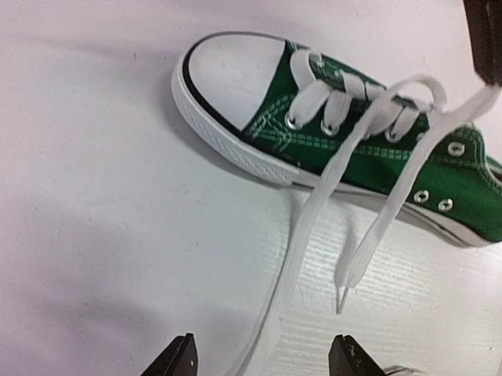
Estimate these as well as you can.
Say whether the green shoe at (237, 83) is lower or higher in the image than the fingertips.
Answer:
higher
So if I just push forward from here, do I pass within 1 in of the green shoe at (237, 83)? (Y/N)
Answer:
N
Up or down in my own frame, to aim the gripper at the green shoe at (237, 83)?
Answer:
up
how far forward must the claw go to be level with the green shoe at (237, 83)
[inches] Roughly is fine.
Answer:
3 in
